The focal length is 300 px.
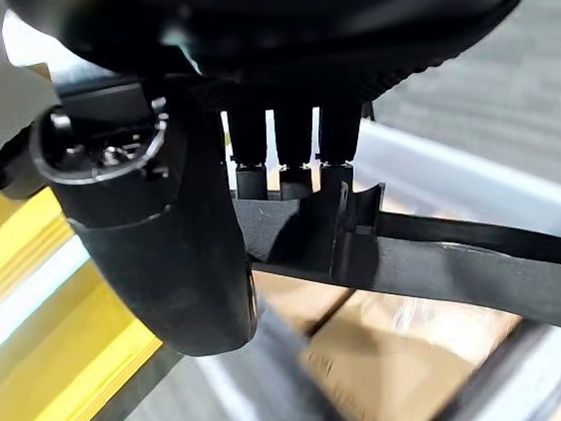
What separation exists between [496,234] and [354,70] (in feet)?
0.376

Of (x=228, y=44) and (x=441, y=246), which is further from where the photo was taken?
(x=441, y=246)

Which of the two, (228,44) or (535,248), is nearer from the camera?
(228,44)

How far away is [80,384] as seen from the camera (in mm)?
572

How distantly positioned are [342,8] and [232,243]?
0.157 ft

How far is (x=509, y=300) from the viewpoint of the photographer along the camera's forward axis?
0.100 m

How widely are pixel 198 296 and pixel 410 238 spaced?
98mm

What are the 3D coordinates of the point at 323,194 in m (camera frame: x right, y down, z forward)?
(0.016, -0.006, 0.112)

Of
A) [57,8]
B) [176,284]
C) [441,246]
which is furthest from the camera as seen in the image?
[441,246]

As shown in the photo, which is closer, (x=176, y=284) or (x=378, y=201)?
(x=176, y=284)

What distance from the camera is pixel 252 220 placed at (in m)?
0.111

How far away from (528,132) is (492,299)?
1.067m

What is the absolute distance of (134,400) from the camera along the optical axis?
2.279 ft

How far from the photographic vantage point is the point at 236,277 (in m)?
0.073

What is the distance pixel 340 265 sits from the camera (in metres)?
0.107

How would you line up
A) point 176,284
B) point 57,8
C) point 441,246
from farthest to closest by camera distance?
point 441,246 > point 176,284 > point 57,8

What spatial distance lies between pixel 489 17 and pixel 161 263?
0.231 feet

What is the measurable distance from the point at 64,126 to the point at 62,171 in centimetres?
1.1

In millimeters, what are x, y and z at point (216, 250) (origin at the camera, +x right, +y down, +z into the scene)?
(-14, 9, 63)

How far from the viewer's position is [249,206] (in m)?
0.114

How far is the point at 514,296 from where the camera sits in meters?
0.100

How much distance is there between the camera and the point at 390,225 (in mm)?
134

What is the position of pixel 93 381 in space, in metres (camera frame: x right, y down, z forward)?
(-0.368, 0.337, 0.565)
